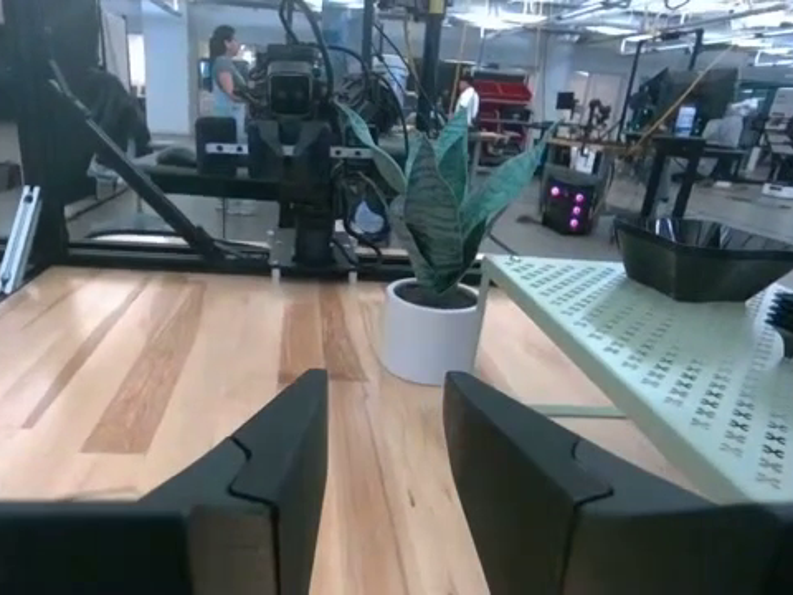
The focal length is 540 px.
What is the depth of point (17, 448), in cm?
36.9
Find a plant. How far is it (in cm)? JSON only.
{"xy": [440, 214], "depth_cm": 43.8}
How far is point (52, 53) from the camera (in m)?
0.646
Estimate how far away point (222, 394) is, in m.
0.456
